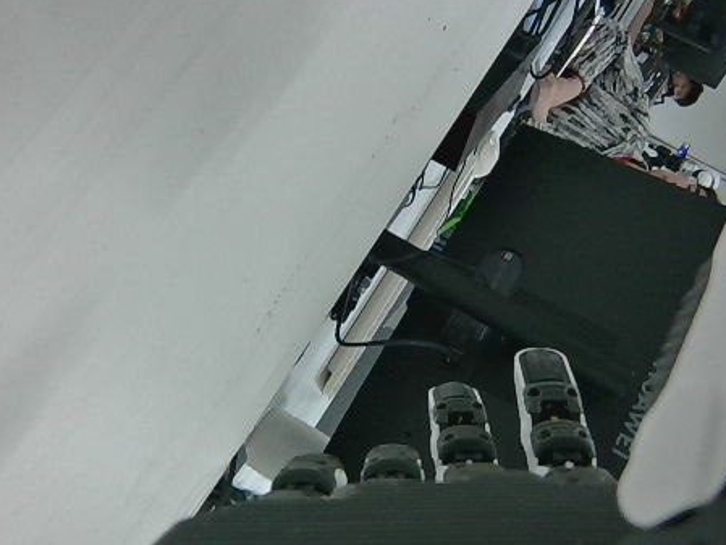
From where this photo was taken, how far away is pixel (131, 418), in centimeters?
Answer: 38.6cm.
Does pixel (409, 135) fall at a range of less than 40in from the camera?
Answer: Yes.
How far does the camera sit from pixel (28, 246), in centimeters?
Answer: 24.8cm.
